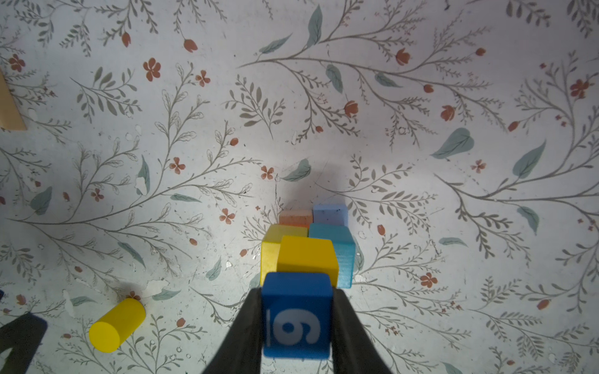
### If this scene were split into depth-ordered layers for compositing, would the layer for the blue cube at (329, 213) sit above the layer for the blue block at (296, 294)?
No

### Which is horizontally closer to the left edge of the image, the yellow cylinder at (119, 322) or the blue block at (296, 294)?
The yellow cylinder

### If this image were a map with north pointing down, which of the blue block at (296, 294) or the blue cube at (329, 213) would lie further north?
The blue block

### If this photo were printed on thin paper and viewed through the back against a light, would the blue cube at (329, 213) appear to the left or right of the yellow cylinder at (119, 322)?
Left

